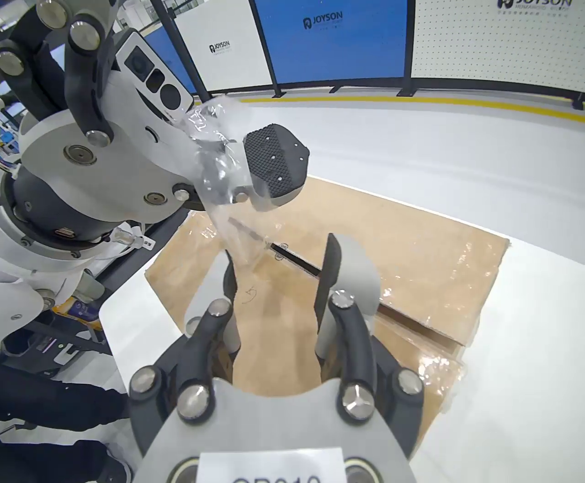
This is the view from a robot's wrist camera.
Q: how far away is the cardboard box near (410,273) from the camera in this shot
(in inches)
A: 7.0 in
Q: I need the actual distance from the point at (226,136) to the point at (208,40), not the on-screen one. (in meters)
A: 3.493 m
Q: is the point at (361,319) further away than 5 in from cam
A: No
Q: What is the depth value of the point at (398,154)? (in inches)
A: 56.8 in
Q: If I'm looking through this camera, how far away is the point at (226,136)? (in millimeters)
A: 137 mm
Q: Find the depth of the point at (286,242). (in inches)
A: 9.1 in
